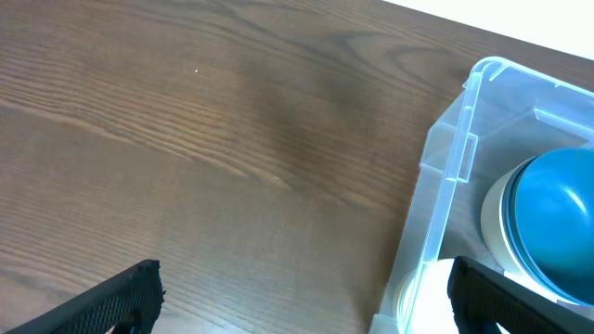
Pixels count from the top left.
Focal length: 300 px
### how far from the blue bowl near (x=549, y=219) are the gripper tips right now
42.5 cm

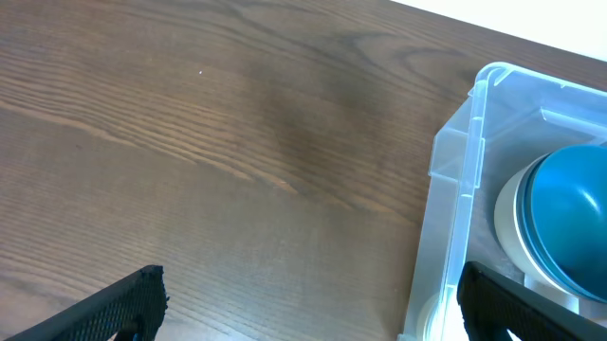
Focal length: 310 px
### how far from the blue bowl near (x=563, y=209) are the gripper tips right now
43.1 cm

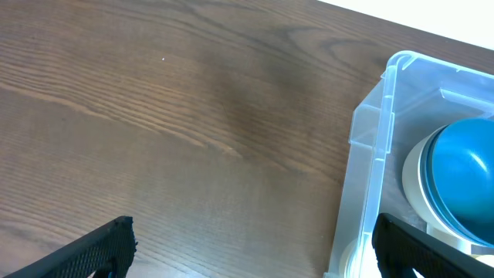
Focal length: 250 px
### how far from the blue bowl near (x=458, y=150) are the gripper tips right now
42.9 cm

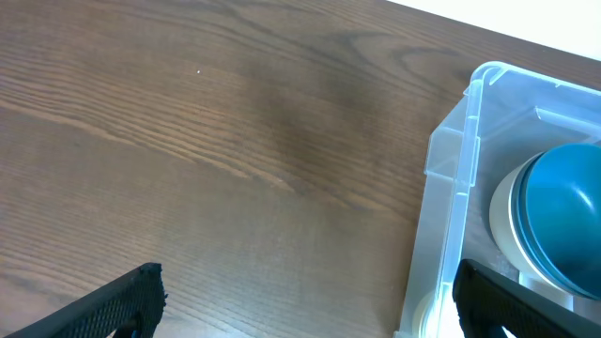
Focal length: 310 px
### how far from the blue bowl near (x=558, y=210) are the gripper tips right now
43.0 cm

